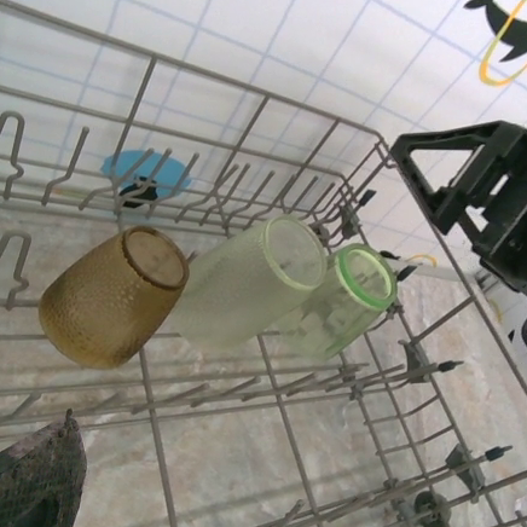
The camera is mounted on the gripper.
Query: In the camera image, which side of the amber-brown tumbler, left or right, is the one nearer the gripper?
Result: right
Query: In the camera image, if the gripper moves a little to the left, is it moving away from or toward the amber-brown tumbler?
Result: toward
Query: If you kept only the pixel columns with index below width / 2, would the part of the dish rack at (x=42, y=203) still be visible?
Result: yes
